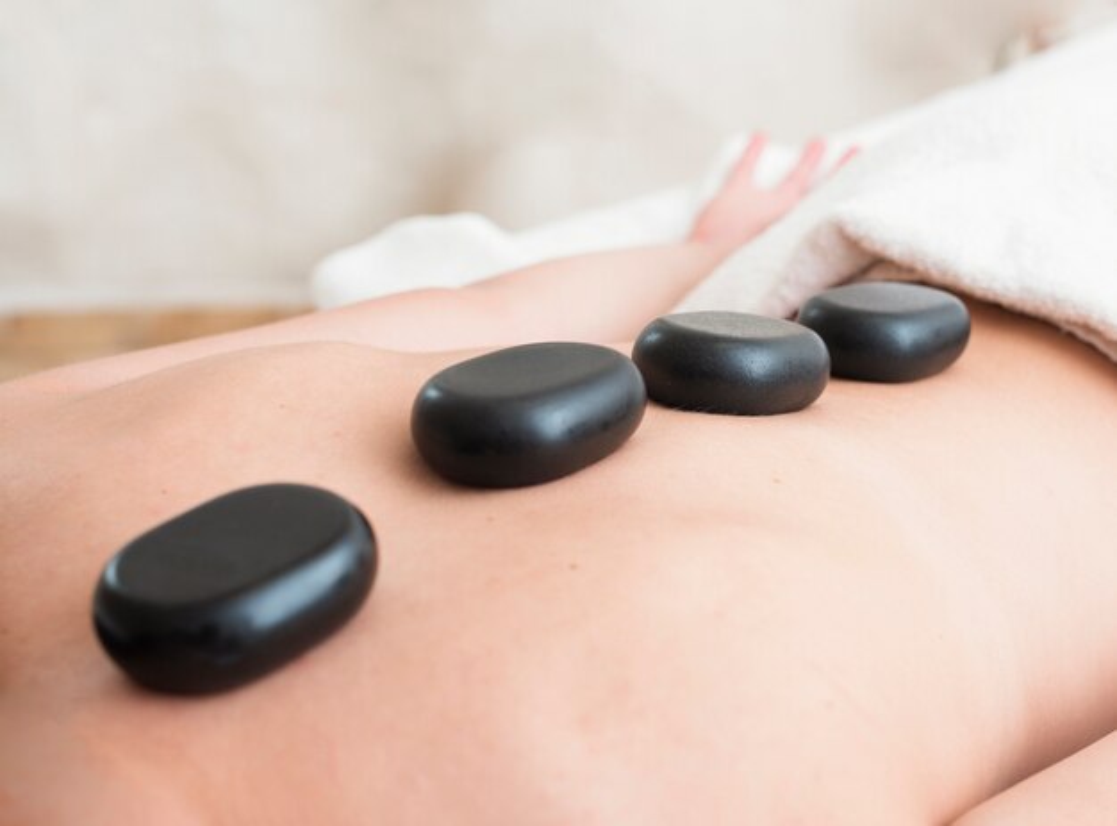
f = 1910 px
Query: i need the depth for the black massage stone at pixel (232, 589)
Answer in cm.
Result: approx. 46.8 cm
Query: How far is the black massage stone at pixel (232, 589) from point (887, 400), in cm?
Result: approx. 23.7 cm
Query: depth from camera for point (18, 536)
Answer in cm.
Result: approx. 51.9 cm
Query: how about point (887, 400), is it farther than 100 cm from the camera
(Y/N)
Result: N
